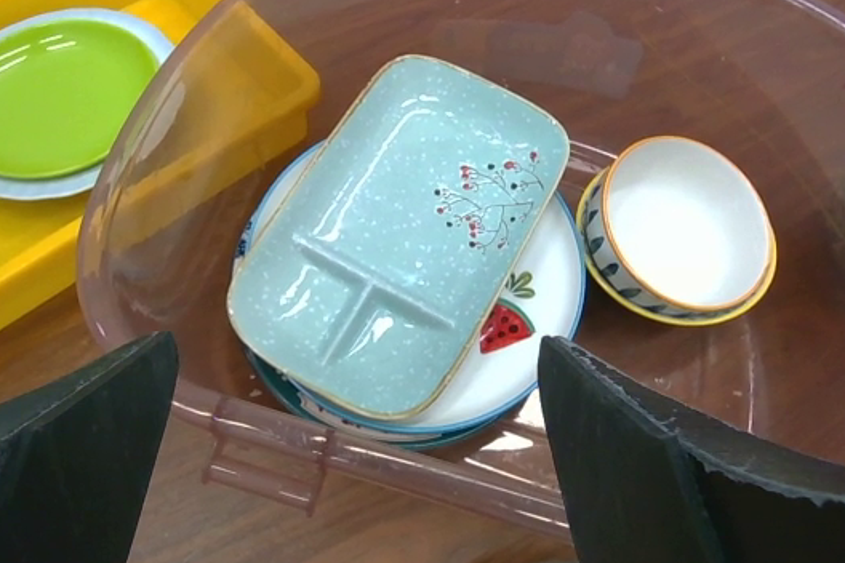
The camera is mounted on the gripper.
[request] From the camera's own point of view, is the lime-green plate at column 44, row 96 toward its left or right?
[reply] left
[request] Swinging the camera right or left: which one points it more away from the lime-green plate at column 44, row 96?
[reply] right
